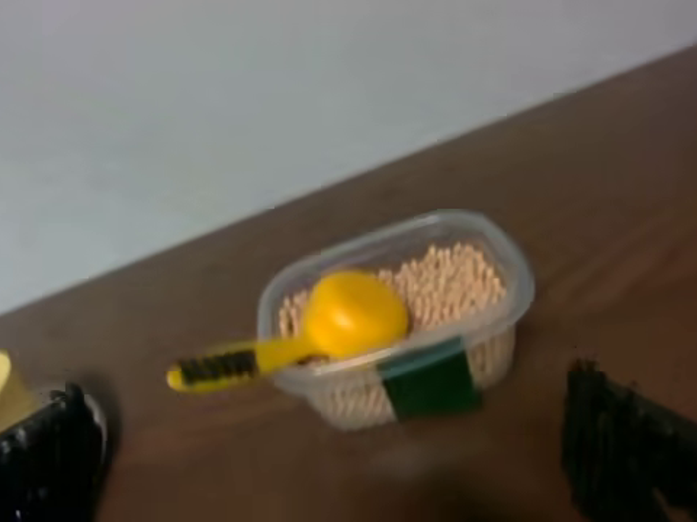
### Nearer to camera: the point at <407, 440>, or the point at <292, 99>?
the point at <407, 440>

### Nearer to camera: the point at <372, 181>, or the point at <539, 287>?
the point at <539, 287>

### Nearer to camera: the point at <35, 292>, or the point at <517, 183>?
the point at <517, 183>

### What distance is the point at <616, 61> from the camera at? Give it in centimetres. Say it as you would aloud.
sixty-one centimetres

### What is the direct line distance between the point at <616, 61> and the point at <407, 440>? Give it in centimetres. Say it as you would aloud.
fifty-seven centimetres

